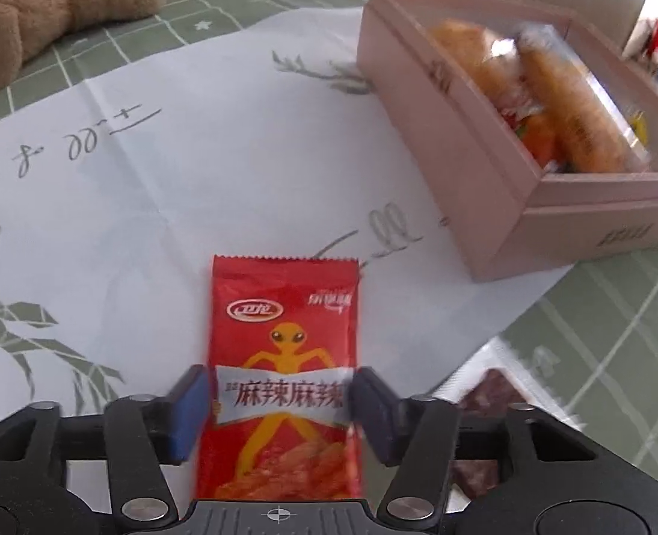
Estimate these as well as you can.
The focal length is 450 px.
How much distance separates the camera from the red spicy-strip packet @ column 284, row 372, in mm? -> 150 mm
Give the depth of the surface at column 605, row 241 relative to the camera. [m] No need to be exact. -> 0.21 m
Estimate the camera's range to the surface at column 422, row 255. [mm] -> 215 mm
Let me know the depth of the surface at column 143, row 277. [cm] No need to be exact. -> 19 cm
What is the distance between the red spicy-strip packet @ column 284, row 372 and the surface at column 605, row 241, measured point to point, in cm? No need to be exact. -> 18 cm
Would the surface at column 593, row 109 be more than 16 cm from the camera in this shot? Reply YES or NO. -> YES
